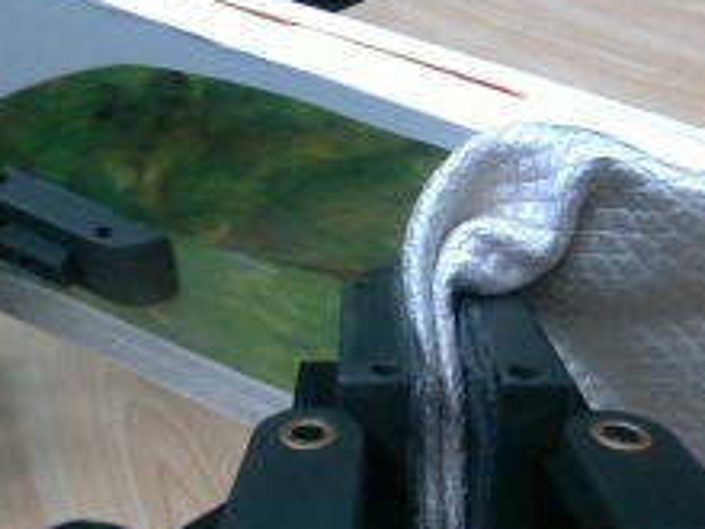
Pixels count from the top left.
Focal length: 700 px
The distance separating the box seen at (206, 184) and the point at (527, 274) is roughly 6.2cm.
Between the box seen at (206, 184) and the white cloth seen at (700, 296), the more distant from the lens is the box.
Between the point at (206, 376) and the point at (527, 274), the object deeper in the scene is the point at (206, 376).
